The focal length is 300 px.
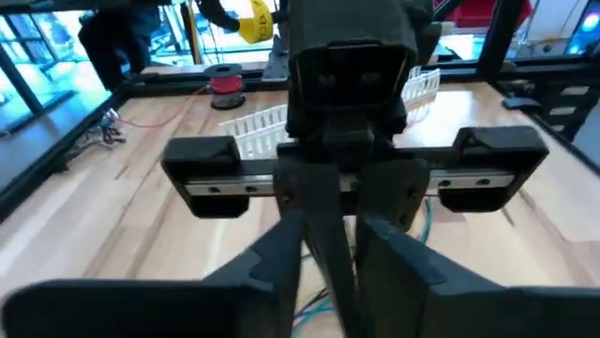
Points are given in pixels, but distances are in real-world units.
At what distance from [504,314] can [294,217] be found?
2.58 inches

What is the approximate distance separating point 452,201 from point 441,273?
0.446ft

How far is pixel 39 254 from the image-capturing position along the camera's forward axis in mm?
319

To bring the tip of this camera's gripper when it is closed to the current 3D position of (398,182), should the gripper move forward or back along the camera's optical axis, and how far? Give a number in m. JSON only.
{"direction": "forward", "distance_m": 0.028}

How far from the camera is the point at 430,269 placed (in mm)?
64

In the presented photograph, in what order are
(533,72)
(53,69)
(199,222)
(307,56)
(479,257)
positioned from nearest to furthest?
(307,56) → (479,257) → (199,222) → (533,72) → (53,69)

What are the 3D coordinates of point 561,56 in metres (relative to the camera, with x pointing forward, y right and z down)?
(0.627, 0.540, -0.243)

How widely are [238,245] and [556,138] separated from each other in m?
0.46

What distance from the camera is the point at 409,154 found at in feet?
0.51

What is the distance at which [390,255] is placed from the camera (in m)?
0.07

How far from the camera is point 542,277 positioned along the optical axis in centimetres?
27.3

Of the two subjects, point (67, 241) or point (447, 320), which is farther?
point (67, 241)

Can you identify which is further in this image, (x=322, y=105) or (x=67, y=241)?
(x=67, y=241)

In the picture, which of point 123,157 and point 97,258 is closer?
point 97,258

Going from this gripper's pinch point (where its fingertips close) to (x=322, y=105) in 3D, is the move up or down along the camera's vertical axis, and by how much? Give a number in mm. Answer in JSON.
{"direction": "up", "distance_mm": 51}

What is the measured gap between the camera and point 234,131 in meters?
0.43

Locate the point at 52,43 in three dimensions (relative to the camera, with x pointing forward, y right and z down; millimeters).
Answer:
(3148, -2625, -1354)

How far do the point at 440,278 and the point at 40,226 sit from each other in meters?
0.44

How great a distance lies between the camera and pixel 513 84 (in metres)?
0.59

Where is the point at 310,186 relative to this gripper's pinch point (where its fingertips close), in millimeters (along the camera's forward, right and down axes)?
(29, -6, -13)

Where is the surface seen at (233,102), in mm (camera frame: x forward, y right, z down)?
(554, -125, -128)

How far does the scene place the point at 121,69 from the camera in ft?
8.04

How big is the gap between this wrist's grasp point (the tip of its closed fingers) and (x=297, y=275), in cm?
3.0

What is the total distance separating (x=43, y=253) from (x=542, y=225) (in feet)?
1.74

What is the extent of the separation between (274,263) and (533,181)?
1.382 ft

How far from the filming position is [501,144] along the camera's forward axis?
0.452ft

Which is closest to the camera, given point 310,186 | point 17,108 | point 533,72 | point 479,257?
point 310,186
